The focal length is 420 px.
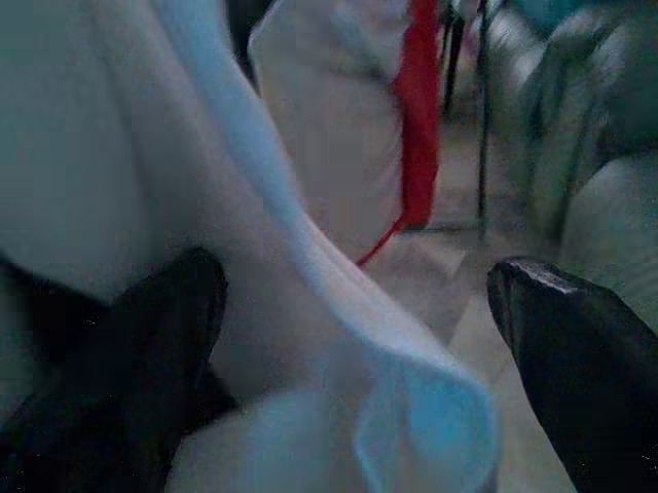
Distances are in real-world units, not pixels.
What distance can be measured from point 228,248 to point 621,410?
0.263 feet

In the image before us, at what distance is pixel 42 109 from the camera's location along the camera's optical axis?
0.226 feet

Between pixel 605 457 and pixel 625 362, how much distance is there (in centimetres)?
1.7

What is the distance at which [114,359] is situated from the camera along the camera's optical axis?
0.061 meters

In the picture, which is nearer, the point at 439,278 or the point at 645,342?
the point at 645,342

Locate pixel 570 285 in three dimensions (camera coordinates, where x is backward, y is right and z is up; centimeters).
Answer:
(-7.7, 4.6, -0.7)

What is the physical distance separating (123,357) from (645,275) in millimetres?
534

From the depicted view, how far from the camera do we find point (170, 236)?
9.3cm

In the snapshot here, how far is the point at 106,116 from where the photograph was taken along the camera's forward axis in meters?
0.076

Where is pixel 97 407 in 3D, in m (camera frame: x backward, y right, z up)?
(-0.056, -0.032, -0.022)

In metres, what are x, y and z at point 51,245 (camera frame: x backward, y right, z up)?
(-0.076, -0.053, 0.000)

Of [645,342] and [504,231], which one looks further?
[504,231]

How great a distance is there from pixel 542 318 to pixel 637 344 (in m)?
0.018

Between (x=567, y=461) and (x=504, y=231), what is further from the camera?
(x=504, y=231)

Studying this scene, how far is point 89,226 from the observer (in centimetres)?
8.1

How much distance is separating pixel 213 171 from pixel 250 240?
18mm

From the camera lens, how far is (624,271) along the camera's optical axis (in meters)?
0.464

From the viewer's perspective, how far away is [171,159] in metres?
0.086

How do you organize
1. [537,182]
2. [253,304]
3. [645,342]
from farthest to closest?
[537,182] > [253,304] > [645,342]

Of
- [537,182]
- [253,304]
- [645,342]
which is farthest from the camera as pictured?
[537,182]

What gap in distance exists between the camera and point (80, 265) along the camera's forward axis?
81 millimetres

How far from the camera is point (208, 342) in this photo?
0.088 m
